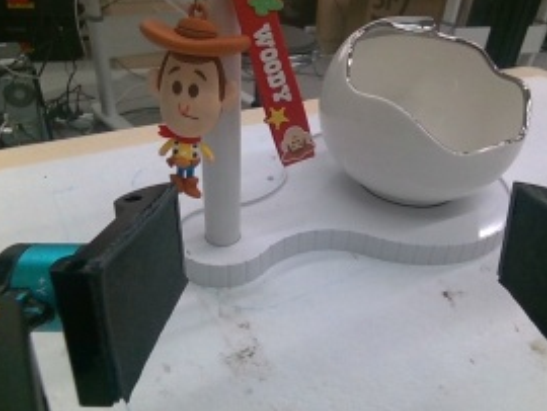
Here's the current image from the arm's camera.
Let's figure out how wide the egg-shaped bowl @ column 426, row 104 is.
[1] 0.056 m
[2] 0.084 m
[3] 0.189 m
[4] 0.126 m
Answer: [4]
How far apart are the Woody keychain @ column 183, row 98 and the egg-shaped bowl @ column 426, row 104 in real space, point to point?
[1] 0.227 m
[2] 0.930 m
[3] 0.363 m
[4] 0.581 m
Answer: [1]
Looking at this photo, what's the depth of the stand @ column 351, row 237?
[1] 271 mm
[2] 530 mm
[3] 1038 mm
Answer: [1]
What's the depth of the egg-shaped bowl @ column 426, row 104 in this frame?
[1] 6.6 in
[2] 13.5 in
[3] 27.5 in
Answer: [2]
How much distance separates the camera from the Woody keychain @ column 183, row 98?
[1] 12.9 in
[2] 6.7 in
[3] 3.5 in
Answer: [2]
